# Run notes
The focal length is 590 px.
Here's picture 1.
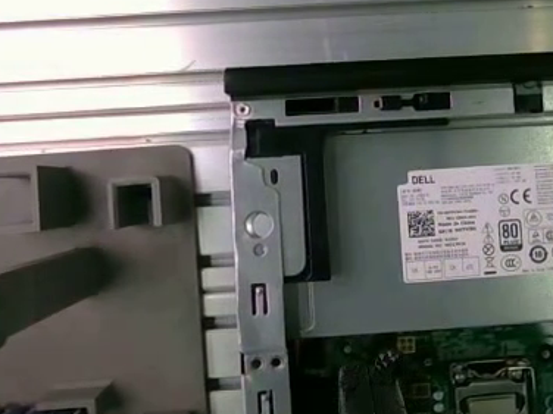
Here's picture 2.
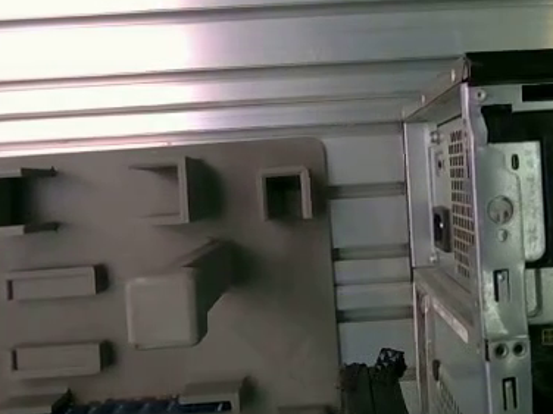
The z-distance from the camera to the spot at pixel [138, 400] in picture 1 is 0.39 meters.
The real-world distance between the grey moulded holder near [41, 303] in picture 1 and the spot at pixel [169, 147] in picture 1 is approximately 0.12 meters.
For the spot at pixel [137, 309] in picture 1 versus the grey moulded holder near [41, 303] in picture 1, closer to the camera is the grey moulded holder near [41, 303] in picture 1.
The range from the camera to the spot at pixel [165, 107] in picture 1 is 0.38 meters.
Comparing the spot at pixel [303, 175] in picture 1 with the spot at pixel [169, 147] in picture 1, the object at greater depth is the spot at pixel [169, 147] in picture 1.
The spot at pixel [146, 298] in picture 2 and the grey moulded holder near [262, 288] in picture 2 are 0.14 meters apart.
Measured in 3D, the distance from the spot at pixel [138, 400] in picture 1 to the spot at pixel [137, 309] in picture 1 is 0.06 meters.
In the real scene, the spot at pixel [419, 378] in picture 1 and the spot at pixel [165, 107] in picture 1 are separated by 0.23 meters, point to point.
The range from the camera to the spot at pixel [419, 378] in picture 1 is 0.36 meters.
